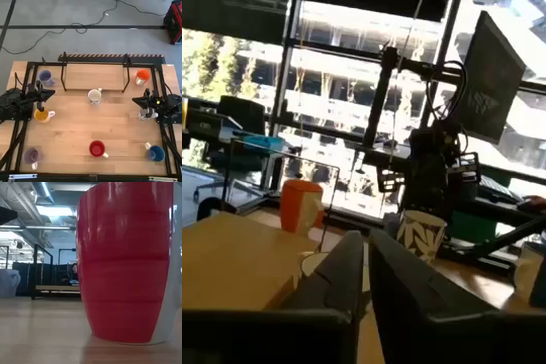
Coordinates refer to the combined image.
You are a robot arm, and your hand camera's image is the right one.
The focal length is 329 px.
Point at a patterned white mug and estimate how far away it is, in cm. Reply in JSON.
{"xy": [421, 235], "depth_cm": 60.0}
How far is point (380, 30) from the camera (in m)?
3.22
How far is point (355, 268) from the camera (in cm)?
7.6
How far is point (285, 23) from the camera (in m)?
3.32
